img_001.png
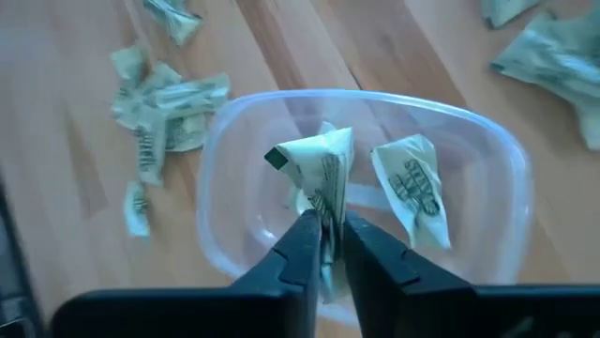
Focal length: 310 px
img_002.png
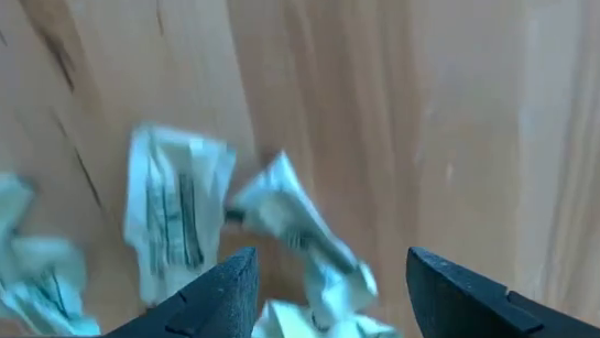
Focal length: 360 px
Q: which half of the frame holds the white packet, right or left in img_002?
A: left
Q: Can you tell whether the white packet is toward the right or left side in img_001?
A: right
